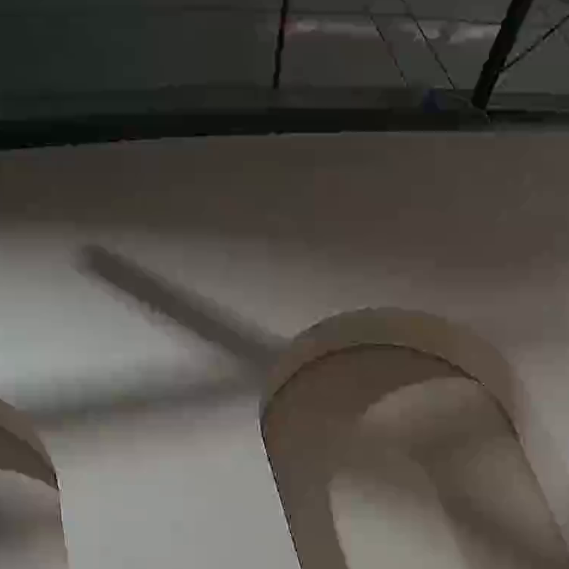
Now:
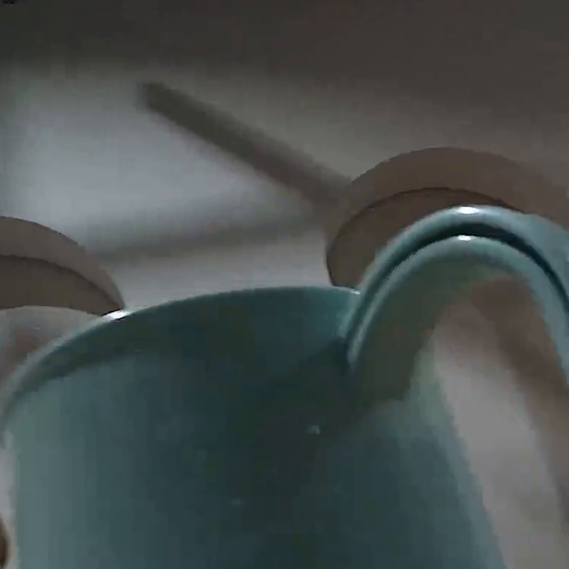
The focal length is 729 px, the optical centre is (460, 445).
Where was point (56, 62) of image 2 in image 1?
out of view
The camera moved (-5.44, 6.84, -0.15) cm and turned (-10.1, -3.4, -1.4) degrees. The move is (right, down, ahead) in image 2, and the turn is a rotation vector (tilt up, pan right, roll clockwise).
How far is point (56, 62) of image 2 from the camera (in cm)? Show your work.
Same point in image 1: out of view, so can't triangulate
Depth ≈ 191.4 cm
